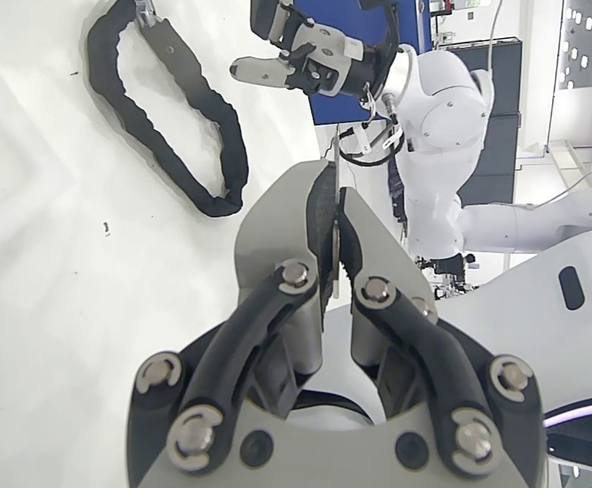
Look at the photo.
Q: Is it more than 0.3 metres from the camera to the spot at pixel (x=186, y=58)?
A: Yes
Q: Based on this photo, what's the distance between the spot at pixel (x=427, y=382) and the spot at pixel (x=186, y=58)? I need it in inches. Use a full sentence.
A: From the spot at pixel (x=427, y=382) to the spot at pixel (x=186, y=58) it is 16 inches.
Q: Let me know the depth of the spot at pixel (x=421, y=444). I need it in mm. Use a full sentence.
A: Relative to the camera, the spot at pixel (x=421, y=444) sits at a depth of 63 millimetres.
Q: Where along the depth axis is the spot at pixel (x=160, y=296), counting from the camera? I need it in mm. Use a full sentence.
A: The spot at pixel (x=160, y=296) is at a depth of 381 millimetres.
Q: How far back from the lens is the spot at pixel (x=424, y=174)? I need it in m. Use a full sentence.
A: The depth of the spot at pixel (x=424, y=174) is 0.44 metres.
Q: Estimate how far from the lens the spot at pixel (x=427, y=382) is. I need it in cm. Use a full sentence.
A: The camera is separated from the spot at pixel (x=427, y=382) by 7 centimetres.
